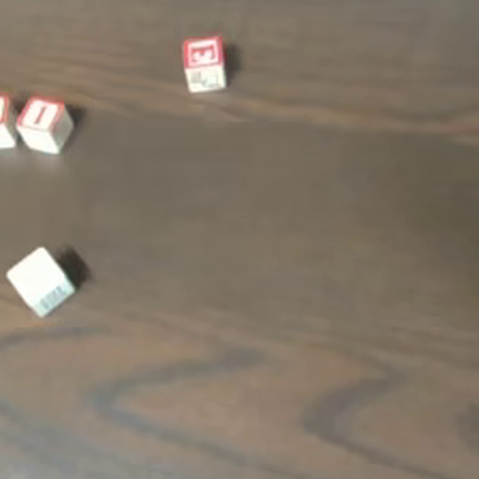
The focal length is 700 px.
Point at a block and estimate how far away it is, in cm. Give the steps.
Pixel: (35, 274)
Edges: (24, 261), (58, 304)
Size in the image = sqrt((58 - 24)^2 + (304 - 261)^2) = 55 px
True size: about 3.8 cm
Depth = focal length * true size / size in the image = 700 * 3.8 / 55 = 48.4 cm
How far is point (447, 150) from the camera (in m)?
0.499
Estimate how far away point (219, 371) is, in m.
0.445
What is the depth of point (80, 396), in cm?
45.4
